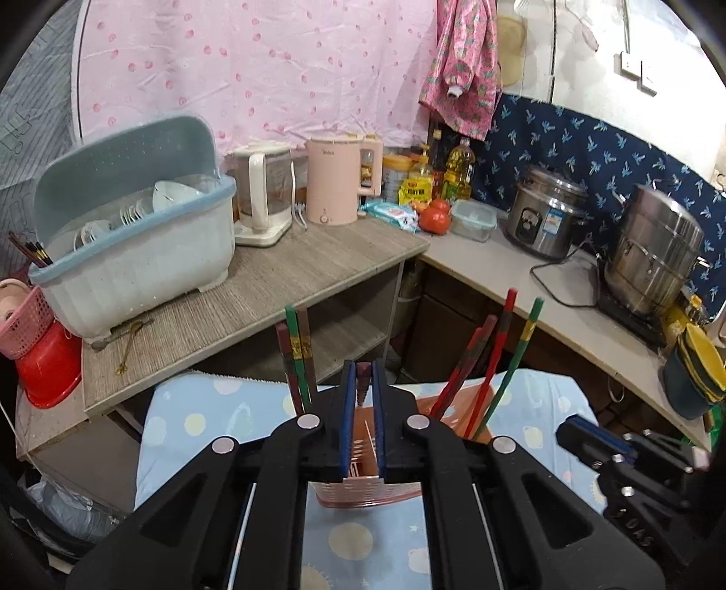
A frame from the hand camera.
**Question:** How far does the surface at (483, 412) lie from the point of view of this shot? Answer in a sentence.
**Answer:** It's roughly 25.2 centimetres from the lens.

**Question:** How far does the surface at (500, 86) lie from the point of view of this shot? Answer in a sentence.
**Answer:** It's roughly 76.8 centimetres from the lens.

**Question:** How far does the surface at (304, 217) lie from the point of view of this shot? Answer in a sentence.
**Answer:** It's roughly 75.5 centimetres from the lens.

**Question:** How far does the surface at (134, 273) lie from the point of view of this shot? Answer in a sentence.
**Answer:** It's roughly 31.9 centimetres from the lens.

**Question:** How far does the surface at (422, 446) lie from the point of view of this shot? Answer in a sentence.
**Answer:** It's roughly 7.2 centimetres from the lens.

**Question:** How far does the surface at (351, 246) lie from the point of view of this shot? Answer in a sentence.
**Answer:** It's roughly 64.1 centimetres from the lens.

